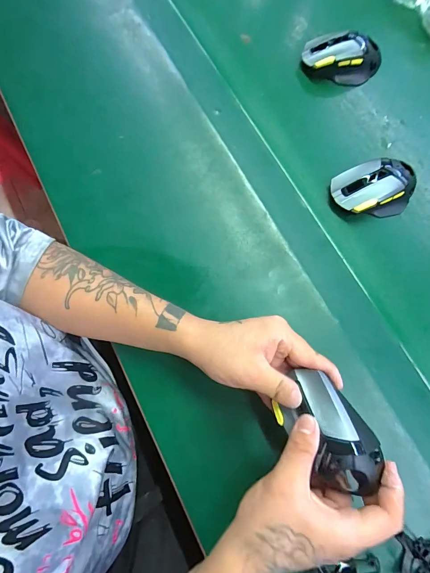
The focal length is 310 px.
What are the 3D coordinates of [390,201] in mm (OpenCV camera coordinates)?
(219, -106, 383)

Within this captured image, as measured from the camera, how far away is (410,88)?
452 millimetres

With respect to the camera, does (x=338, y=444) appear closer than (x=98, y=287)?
Yes

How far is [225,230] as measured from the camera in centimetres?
40.2

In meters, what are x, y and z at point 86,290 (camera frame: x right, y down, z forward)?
(-0.136, 0.004, 0.325)

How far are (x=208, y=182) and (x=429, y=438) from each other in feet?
1.313

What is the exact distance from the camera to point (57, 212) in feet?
1.357

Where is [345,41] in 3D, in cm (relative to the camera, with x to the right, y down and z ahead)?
(18.3, -34.3, 43.1)

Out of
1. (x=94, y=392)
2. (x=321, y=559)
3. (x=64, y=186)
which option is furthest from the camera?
(x=64, y=186)

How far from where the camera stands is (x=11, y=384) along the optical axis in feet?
0.881

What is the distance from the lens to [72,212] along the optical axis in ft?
1.362

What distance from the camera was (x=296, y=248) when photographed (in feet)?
1.346

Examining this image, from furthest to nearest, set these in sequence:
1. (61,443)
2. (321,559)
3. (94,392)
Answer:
(94,392) → (61,443) → (321,559)

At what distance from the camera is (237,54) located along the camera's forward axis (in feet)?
3.304

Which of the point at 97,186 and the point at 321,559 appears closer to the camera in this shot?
the point at 321,559

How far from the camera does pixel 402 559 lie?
30.5 cm

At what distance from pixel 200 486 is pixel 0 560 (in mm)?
197

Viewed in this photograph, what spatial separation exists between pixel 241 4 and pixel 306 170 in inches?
28.51

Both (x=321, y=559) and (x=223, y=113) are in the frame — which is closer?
(x=321, y=559)

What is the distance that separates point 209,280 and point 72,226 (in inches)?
7.81

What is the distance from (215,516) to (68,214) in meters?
0.407

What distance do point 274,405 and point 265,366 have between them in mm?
52

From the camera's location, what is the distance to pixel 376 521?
0.240 meters
